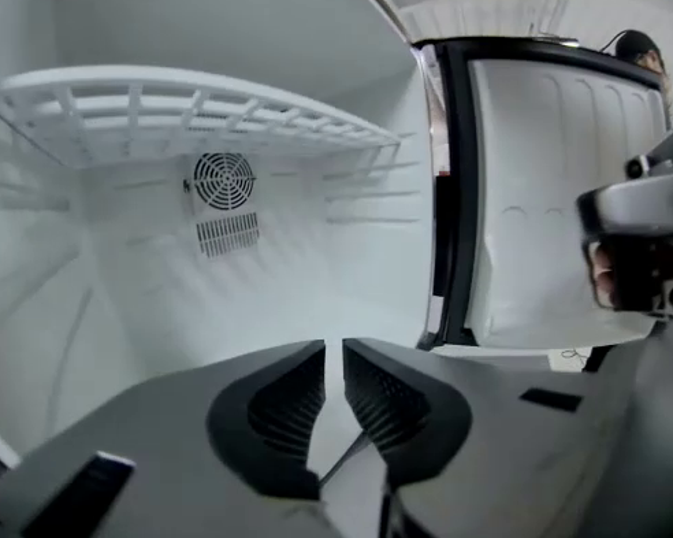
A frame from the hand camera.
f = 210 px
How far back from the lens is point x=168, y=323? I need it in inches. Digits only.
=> 8.2
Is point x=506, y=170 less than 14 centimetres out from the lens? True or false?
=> false
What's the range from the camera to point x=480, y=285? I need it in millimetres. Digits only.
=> 252
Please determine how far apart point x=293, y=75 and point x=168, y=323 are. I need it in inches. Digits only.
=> 13.9
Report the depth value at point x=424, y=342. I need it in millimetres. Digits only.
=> 335
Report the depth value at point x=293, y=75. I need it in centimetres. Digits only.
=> 19.4
